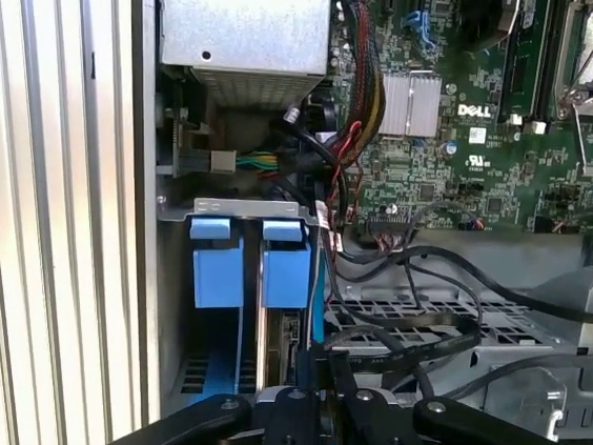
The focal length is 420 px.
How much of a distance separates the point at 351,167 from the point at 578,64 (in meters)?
0.194

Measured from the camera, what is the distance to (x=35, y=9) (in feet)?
0.928

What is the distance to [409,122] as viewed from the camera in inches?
12.41

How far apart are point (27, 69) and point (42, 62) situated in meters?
0.011

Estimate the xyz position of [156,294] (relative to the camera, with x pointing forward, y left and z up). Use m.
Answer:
(0.166, 0.057, -0.029)

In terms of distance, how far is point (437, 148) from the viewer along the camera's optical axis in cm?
32.8

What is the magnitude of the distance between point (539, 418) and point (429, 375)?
65 mm

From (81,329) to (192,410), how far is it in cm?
26.2

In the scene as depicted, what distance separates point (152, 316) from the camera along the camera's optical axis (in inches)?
6.57

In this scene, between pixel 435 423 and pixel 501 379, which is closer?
pixel 435 423

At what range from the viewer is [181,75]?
17.8 centimetres

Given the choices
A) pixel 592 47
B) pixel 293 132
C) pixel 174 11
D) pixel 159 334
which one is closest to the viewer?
pixel 174 11

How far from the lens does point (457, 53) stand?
31.7 centimetres

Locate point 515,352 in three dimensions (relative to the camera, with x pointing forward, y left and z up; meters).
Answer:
(0.268, -0.142, -0.085)

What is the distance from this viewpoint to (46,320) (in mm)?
312

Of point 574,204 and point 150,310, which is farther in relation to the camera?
point 574,204

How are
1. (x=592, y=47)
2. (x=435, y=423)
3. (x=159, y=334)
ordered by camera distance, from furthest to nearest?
(x=592, y=47) → (x=159, y=334) → (x=435, y=423)

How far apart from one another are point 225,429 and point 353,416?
0.103 feet

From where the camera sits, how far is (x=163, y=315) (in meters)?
0.185

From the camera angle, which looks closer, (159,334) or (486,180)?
(159,334)

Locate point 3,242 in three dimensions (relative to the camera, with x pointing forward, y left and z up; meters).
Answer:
(0.300, 0.218, -0.015)

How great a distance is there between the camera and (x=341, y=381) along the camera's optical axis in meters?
0.125

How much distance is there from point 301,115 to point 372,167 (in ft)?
0.227
